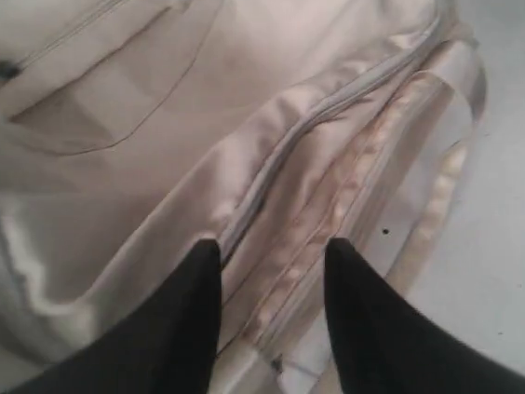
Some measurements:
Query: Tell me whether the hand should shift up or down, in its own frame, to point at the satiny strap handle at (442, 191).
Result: down
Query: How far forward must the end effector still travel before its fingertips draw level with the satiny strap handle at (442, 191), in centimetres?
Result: approx. 26.2 centimetres
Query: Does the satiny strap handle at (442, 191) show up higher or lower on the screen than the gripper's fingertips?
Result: higher
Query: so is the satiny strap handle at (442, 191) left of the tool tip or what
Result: no
